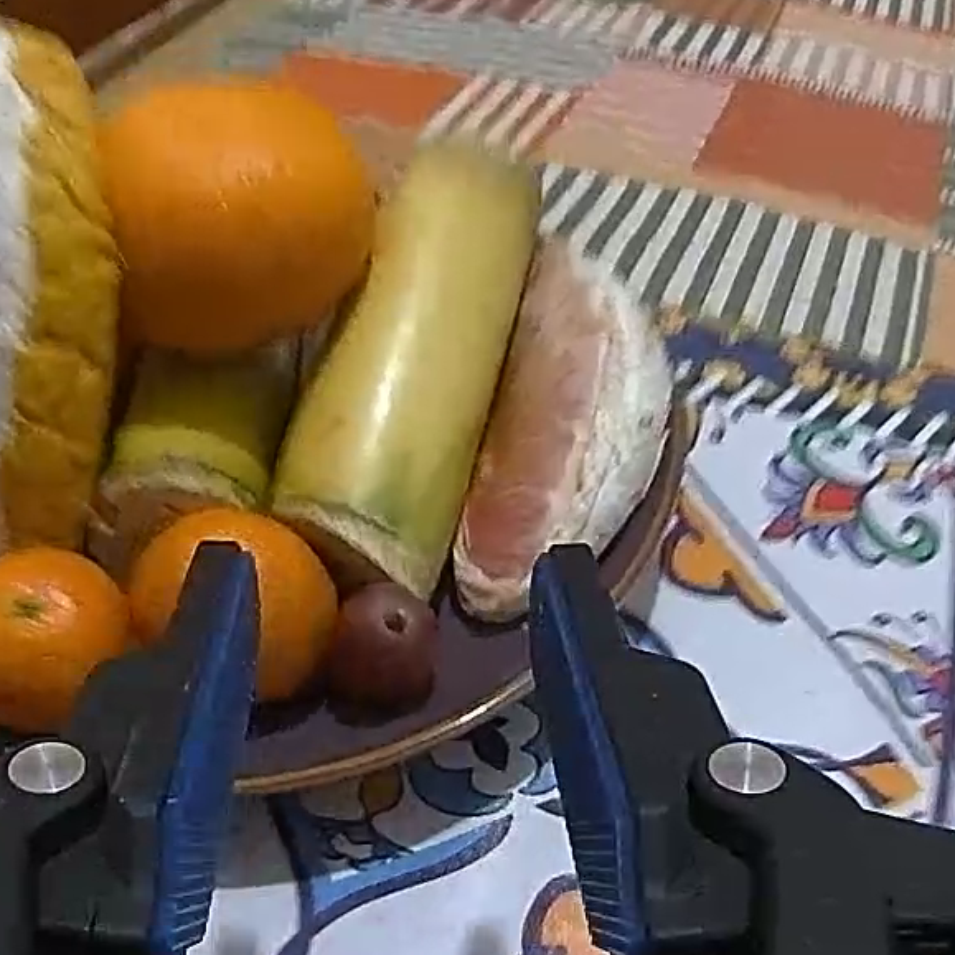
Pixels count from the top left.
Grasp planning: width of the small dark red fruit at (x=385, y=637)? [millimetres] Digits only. 18
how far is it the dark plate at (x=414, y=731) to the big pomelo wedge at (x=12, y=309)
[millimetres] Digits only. 97
